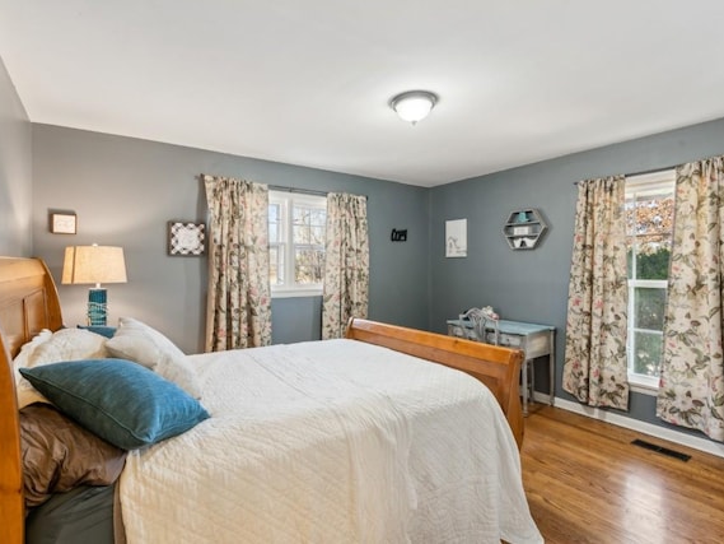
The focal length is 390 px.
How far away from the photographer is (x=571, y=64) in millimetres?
2083

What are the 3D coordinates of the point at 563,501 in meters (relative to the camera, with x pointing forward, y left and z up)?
(2.21, -1.12, -1.29)

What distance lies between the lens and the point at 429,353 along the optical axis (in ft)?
7.81

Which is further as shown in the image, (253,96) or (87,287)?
(87,287)

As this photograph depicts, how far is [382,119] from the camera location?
2.80m

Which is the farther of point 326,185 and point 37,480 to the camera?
point 326,185

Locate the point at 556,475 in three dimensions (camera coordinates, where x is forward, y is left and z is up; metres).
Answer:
(2.49, -1.22, -1.29)

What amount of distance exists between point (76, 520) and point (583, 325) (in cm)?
368

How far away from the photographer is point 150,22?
5.47ft

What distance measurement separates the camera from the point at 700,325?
9.43 feet

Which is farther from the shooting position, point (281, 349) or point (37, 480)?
point (281, 349)

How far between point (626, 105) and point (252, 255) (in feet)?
10.1

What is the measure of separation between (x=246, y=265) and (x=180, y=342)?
88cm

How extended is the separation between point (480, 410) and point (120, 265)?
101 inches

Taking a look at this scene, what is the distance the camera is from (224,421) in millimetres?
1336

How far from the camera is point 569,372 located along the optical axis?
3.61 m

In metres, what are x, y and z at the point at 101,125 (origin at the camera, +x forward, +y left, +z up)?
(2.84, 1.98, 1.11)

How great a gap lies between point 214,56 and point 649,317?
374cm

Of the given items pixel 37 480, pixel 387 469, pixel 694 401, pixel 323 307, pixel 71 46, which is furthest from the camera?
pixel 323 307

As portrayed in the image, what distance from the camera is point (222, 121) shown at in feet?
9.16

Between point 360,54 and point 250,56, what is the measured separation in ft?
1.86

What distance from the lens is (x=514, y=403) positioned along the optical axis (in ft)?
6.30

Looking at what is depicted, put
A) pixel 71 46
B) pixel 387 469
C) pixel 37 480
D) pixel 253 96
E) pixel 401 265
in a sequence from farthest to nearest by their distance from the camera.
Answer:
pixel 401 265 → pixel 253 96 → pixel 71 46 → pixel 387 469 → pixel 37 480
